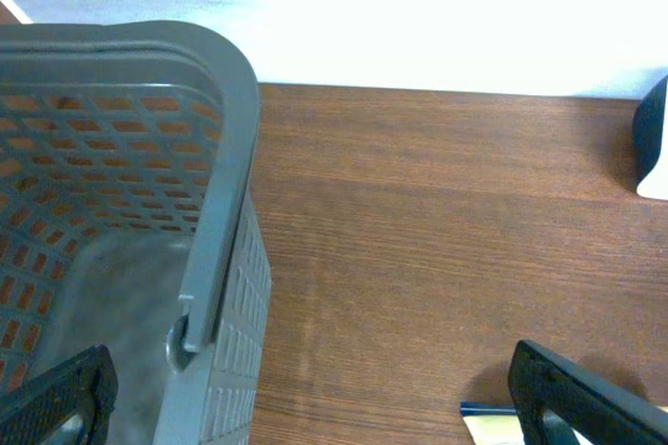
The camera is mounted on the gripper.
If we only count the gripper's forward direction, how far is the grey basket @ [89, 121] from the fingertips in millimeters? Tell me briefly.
The approach-axis offset between the TCP and the grey basket @ [89, 121] is 267 millimeters.
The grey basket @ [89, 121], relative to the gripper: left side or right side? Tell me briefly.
To bring the tool in line with the grey basket @ [89, 121], nudge it left.
